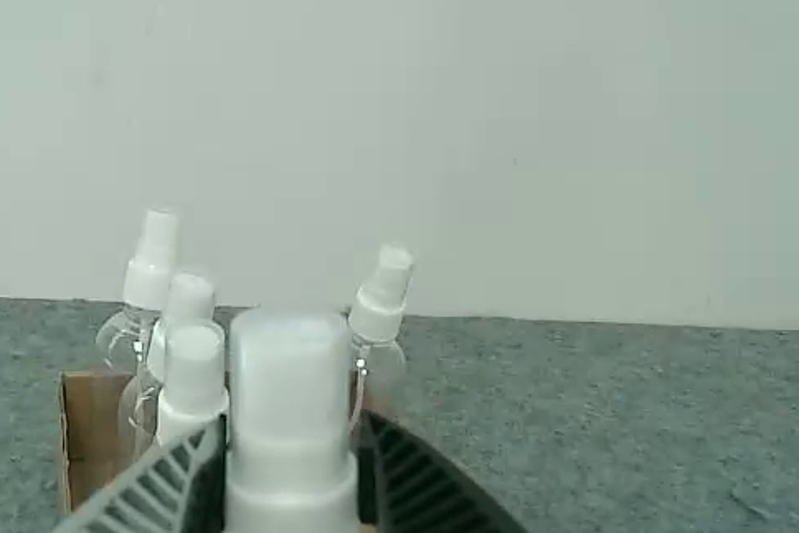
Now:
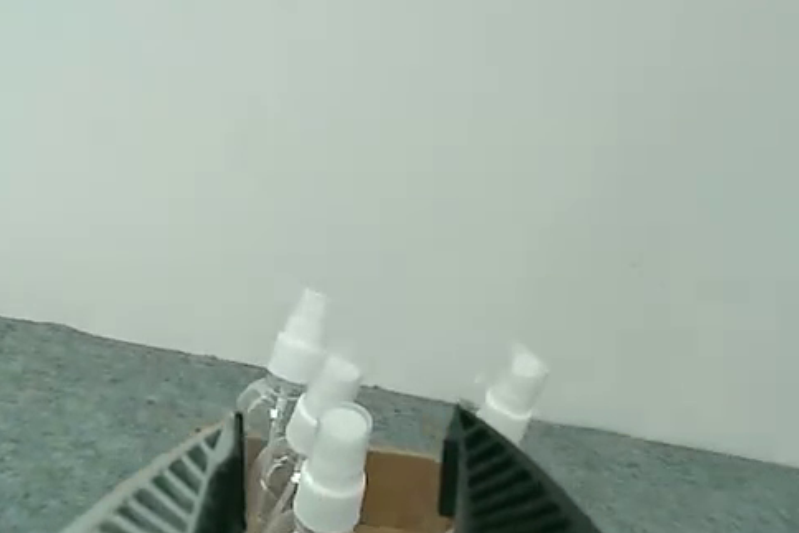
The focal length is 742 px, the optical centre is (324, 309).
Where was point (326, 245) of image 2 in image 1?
[189, 167]
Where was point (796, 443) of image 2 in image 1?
[667, 302]
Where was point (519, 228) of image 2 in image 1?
[385, 126]
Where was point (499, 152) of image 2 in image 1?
[354, 48]
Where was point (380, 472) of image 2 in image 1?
hidden
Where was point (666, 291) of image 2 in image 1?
[534, 172]
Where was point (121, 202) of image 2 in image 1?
out of view
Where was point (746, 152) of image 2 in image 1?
[595, 22]
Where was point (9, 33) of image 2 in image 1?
out of view
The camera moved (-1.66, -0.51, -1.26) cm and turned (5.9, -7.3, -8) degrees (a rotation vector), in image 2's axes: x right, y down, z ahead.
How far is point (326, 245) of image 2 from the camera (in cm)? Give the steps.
In image 1: (189, 167)
Lens distortion: small
Corrected for the turn = (189, 167) rotated by (-5.9, 7.3, 8) degrees = (301, 236)
Disparity in x = 301 - 326 = -25 px
Pixels from centre = 301 - 324 = -23 px
Depth = (focal length × move right - pixels from centre × move ahead) / disparity = (742 × (-1.66) - (-23) × (-1.26)) / (-25) = (-1231.72 - 28.98) / (-25) = -1260.7 / (-25) = 50.4 cm
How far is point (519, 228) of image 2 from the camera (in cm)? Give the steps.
In image 1: (385, 126)
Lens distortion: small
Corrected for the turn = (385, 126) rotated by (-5.9, 7.3, 8) degrees = (499, 219)
Disparity in x = 499 - 519 = -20 px
Pixels from centre = 499 - 324 = 175 px
Depth = (focal length × move right - pixels from centre × move ahead) / disparity = (742 × (-1.66) - 175 × (-1.26)) / (-20) = (-1231.72 - (-220.5)) / (-20) = -1011.22 / (-20) = 50.6 cm
